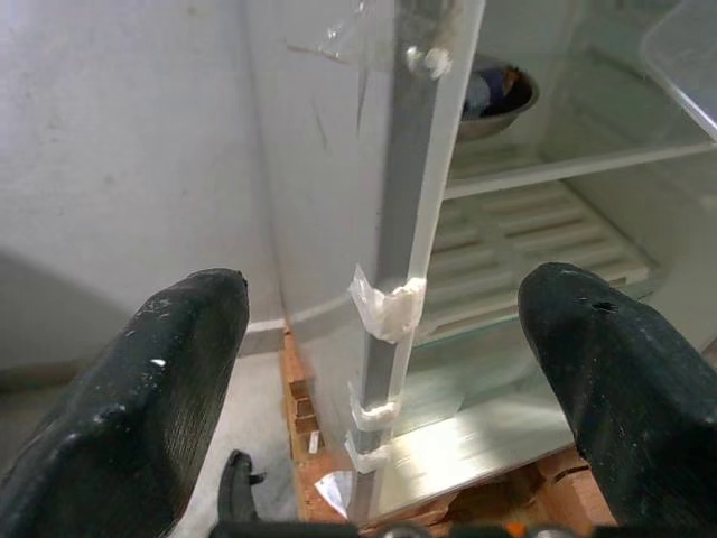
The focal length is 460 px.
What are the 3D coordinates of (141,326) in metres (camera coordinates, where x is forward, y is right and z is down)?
(0.068, -0.033, 0.008)

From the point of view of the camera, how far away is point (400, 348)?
278 mm

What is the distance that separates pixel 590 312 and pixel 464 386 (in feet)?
1.753

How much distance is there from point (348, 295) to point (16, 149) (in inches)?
21.31

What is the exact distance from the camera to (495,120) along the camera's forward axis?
35.2cm

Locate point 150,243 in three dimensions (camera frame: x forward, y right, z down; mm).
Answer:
(712, -331, -44)

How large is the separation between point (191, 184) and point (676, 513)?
26.80 inches

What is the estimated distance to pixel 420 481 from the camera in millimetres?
574

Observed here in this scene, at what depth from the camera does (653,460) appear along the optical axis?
6.2 centimetres

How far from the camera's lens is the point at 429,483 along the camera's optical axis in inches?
22.54

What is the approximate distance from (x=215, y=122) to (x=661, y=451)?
0.629 meters

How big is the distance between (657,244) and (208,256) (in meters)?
0.640

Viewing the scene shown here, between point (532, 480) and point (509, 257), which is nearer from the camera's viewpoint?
point (509, 257)

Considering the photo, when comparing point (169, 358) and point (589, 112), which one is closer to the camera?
point (169, 358)

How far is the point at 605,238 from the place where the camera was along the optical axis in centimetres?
53.2

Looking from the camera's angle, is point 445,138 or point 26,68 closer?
point 445,138

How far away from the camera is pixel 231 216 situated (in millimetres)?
711

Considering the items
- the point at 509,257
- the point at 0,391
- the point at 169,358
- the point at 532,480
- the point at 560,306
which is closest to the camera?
the point at 169,358

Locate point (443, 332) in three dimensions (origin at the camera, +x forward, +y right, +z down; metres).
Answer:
(0.440, 0.078, 0.058)

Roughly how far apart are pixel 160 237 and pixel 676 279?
2.303 feet

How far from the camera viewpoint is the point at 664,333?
0.220 feet

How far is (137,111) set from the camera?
0.569 meters

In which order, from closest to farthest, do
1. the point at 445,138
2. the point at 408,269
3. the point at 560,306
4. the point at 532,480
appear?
the point at 560,306
the point at 445,138
the point at 408,269
the point at 532,480
